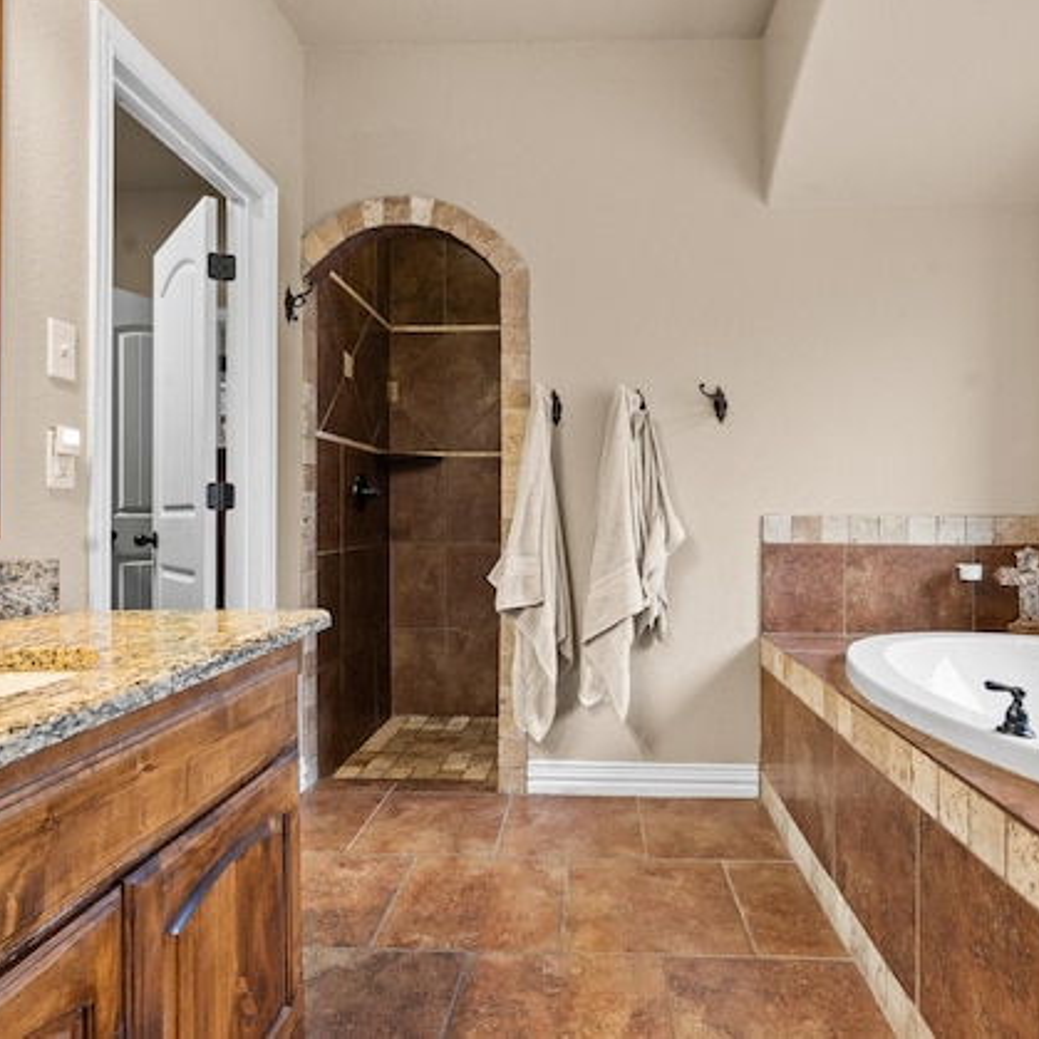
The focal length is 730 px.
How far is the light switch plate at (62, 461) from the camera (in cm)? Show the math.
Endpoints: (63, 426), (61, 489)
Real span: about 12.0 cm
Apparent span = sqrt((63 - 61)^2 + (489 - 426)^2) = 63 px
Depth = focal length * real span / apparent span = 730 * 12.0 / 63 = 139.0 cm
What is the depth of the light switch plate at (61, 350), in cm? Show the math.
Endpoints: (61, 319), (61, 381)
Real span: about 11.8 cm
Apparent span = 381 - 319 = 62 px
Depth = focal length * real span / apparent span = 730 * 11.8 / 62 = 138.9 cm
